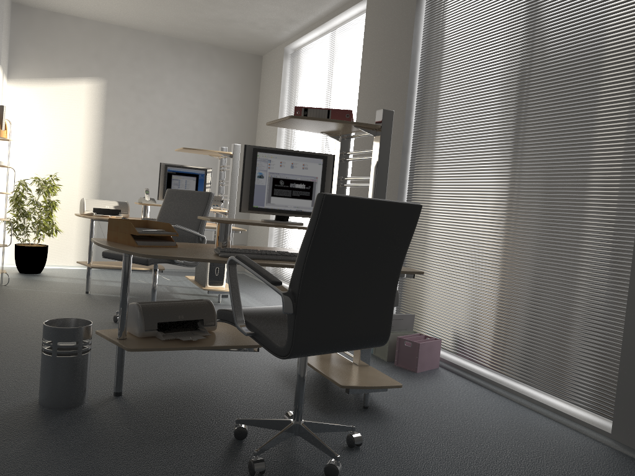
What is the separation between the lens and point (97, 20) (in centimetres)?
657

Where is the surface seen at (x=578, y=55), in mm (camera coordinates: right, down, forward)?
(1415, -991, 2983)

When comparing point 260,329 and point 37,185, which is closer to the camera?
point 260,329

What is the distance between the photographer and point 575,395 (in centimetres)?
288

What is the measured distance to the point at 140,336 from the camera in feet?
8.80

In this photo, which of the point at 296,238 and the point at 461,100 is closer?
the point at 461,100

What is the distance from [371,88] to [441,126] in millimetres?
1037

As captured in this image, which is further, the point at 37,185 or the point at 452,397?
the point at 37,185

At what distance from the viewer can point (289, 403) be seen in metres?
2.77

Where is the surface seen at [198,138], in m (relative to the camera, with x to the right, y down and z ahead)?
(-1.56, -1.31, 7.22)

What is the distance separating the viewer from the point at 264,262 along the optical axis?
2.46 meters

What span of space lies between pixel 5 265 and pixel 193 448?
5.24 meters

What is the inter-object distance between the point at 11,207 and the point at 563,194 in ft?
17.7

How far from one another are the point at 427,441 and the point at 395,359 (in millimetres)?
1199

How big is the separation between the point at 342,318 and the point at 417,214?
484 mm

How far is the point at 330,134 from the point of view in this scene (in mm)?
3392

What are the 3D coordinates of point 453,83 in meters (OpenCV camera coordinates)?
(0.97, -1.10, 3.92)

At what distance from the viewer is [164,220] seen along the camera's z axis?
4483 millimetres

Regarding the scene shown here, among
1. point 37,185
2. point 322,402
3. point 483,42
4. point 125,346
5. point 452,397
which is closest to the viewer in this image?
point 125,346

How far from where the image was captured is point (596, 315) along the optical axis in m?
2.79

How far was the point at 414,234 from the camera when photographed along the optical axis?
424cm

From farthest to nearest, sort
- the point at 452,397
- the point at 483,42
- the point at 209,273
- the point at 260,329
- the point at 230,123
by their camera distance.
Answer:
the point at 230,123 → the point at 209,273 → the point at 483,42 → the point at 452,397 → the point at 260,329

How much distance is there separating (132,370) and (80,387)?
58 cm
